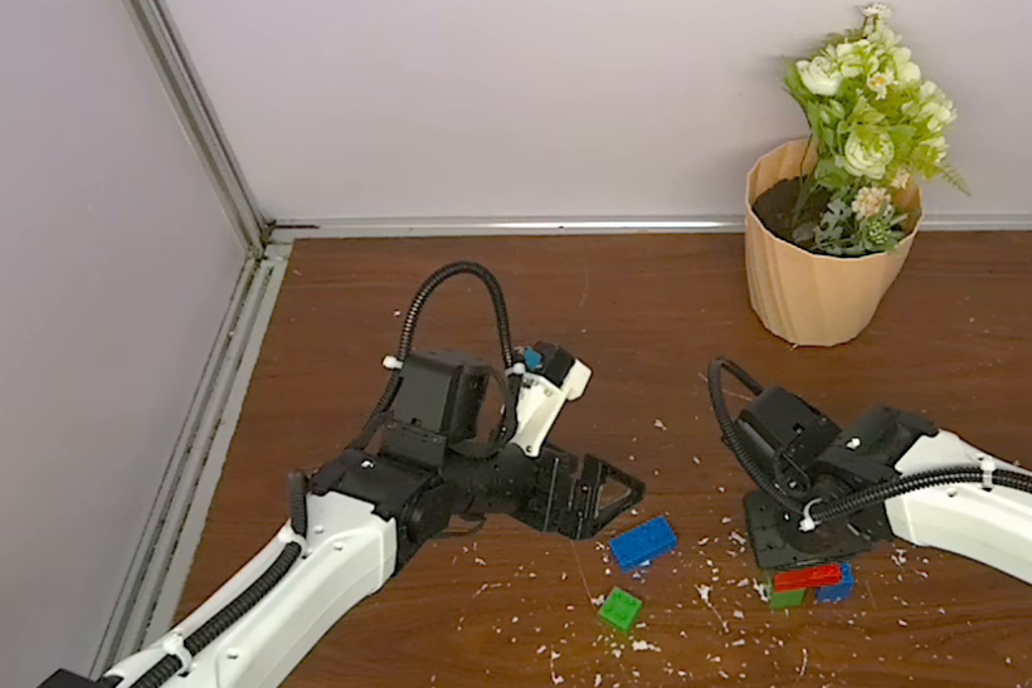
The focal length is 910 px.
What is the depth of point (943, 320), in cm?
112.6
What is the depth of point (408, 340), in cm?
67.0
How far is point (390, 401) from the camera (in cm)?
67.9
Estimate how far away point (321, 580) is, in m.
0.532
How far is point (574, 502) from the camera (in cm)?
72.6
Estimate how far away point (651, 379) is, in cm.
107.8
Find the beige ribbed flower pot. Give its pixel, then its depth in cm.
(806, 297), 100.3 cm
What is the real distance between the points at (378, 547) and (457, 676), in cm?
34.6
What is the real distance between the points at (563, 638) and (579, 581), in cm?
6.0
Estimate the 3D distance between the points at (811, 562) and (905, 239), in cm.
38.2
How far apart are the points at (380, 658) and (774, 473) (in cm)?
46.4
